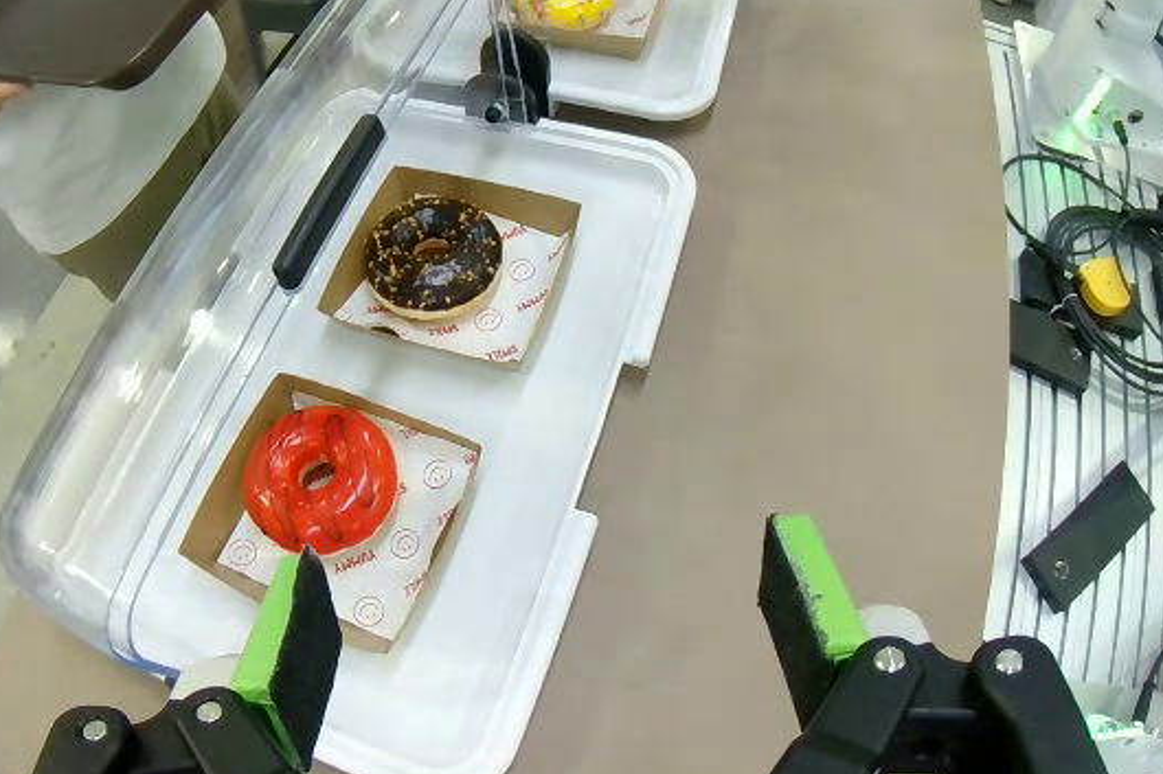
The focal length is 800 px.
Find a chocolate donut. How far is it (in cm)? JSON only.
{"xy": [435, 248], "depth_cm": 52.7}
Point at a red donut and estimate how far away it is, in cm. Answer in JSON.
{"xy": [332, 516], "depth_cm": 43.0}
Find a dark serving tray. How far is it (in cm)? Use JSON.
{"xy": [84, 3], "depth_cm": 48.0}
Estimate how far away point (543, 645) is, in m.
0.394
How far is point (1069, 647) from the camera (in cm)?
47.4
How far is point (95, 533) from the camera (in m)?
0.289
